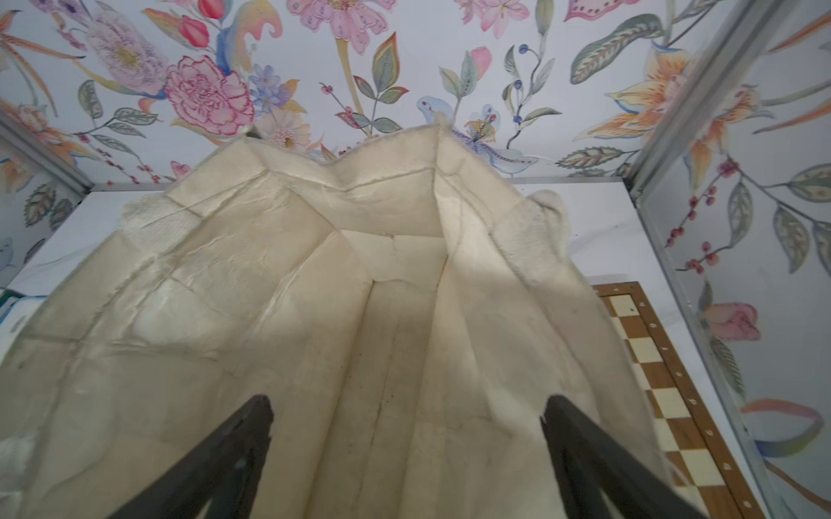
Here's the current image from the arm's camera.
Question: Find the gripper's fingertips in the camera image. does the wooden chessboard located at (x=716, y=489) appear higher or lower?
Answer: lower

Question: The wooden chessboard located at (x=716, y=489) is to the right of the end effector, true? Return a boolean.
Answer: true

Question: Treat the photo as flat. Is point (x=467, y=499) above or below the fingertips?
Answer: below

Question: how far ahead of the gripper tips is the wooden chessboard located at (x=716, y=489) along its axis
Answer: 8.7 cm

